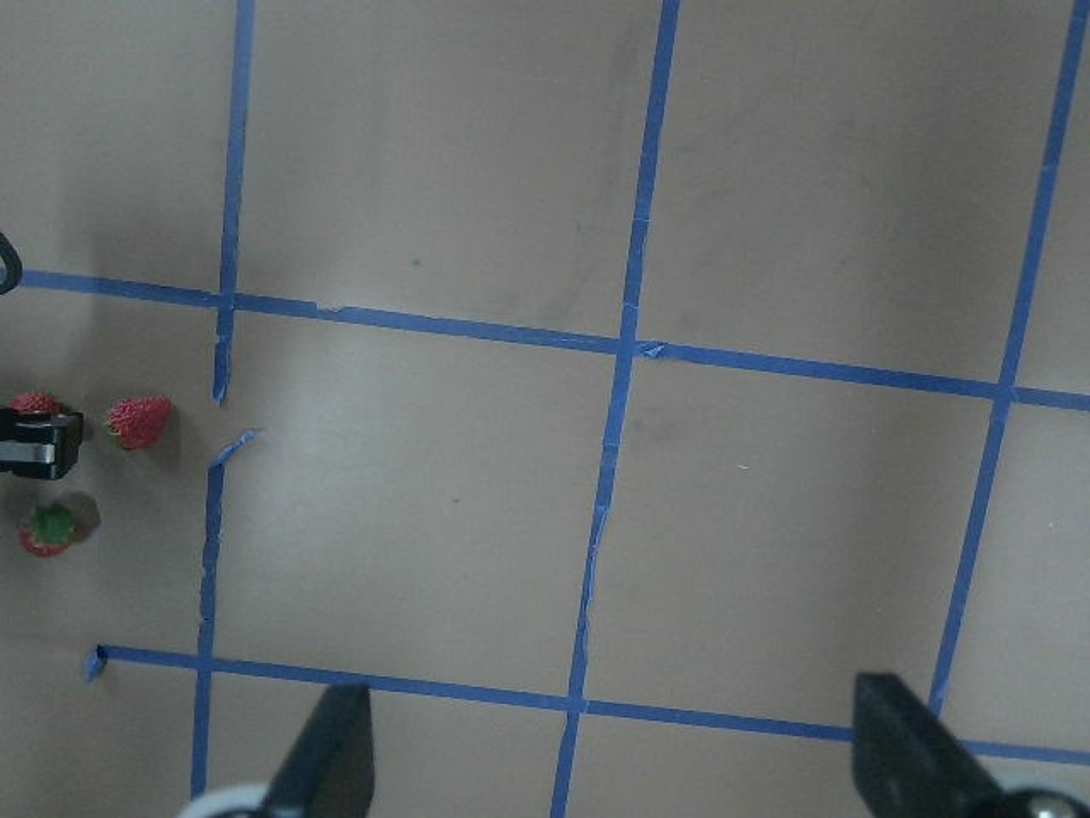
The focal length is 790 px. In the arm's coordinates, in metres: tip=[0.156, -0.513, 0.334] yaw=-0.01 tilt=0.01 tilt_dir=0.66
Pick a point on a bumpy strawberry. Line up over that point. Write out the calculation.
Bumpy strawberry: at (138, 418)
Going straight down, the gripper lands at: (568, 451)
Gap right in the image: about -0.253 m
Gap up in the image: about 0.030 m
Image right, in the arm's axes = (cos(yaw), sin(yaw)) = (cos(-0.01), sin(-0.01)) = (1.000, -0.010)
Image up, in the arm's axes = (-sin(yaw), cos(yaw)) = (0.010, 1.000)
Move = gap right * image right + gap up * image up = -0.253 * (1.000, -0.010) + 0.030 * (0.010, 1.000) = (-0.253, 0.033) m
Target = tip + move = (0.156, -0.513) + (-0.253, 0.033) = (-0.097, -0.480) m
Distance to move = sqrt((-0.253)^2 + 0.033^2) = 0.255 m
Lined up already (within 0.02 m)? 0.255 >= 0.02, so no
